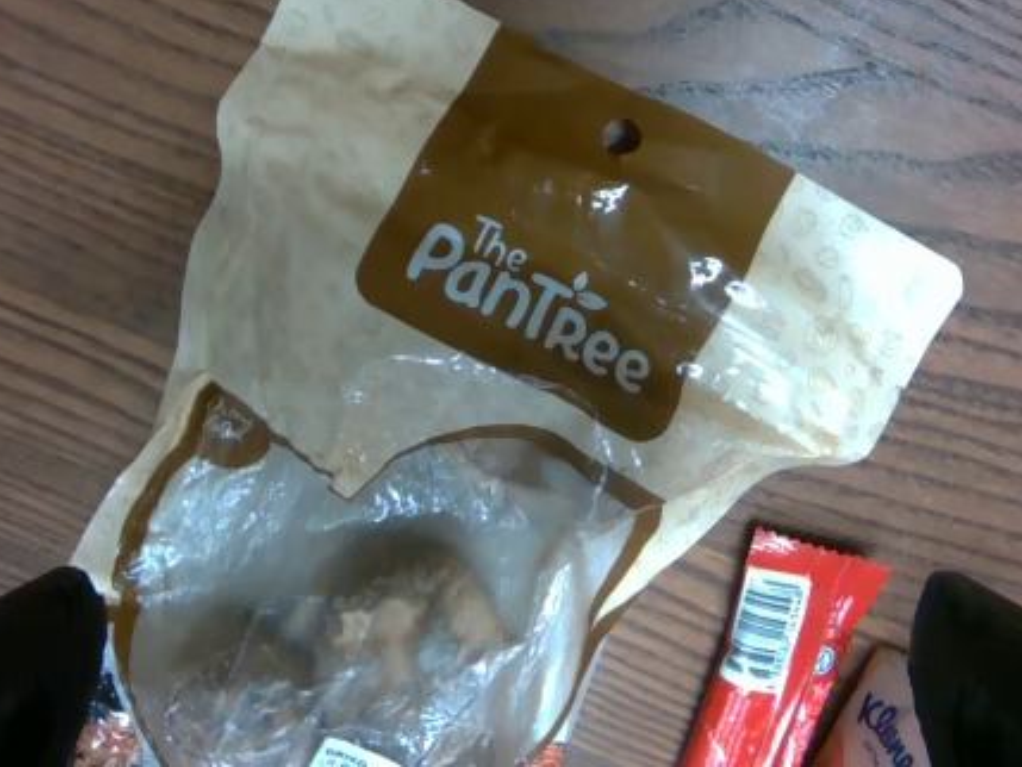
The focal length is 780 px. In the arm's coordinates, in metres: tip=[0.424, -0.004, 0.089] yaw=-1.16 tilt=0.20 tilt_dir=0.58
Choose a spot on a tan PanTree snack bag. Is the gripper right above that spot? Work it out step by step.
Tan PanTree snack bag: at (546, 317)
Going straight down, the gripper lands at: (504, 421)
Error right in the picture ≈ 0.009 m
Error up in the picture ≈ 0.022 m
Picture right, in the arm's axes = (cos(yaw), sin(yaw)) = (cos(-1.16), sin(-1.16)) = (0.399, -0.917)
Picture up, in the arm's axes = (-sin(yaw), cos(yaw)) = (0.917, 0.399)
Move = error right * picture right + error up * picture up = 0.009 * (0.399, -0.917) + 0.022 * (0.917, 0.399) = (0.024, 0.001) m
Goal = tip + move = (0.424, -0.004) + (0.024, 0.001) = (0.448, -0.003) m
Length of the move = sqrt(0.024^2 + 0.001^2) = 0.024 m
Lined up (within 0.02 m)? 0.024 >= 0.02, so no
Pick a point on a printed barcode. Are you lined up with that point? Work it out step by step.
Printed barcode: at (773, 599)
Going straight down, the gripper lands at: (504, 421)
Error right in the picture ≈ 0.066 m
Error up in the picture ≈ -0.053 m
Picture right, in the arm's axes = (cos(yaw), sin(yaw)) = (cos(-1.16), sin(-1.16)) = (0.399, -0.917)
Picture up, in the arm's axes = (-sin(yaw), cos(yaw)) = (0.917, 0.399)
Move = error right * picture right + error up * picture up = 0.066 * (0.399, -0.917) + (-0.053) * (0.917, 0.399) = (-0.022, -0.082) m
Goal = tip + move = (0.424, -0.004) + (-0.022, -0.082) = (0.402, -0.086) m
Length of the move = sqrt((-0.022)^2 + (-0.082)^2) = 0.085 m
Lined up (within 0.02 m)? 0.085 >= 0.02, so no
